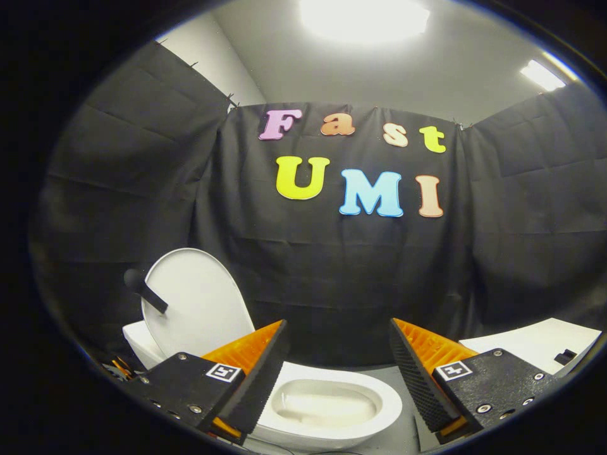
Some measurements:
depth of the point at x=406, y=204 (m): 1.128
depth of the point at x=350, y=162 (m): 1.228
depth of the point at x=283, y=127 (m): 1.346
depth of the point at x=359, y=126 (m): 1.304
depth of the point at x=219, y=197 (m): 1.216
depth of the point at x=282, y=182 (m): 1.236
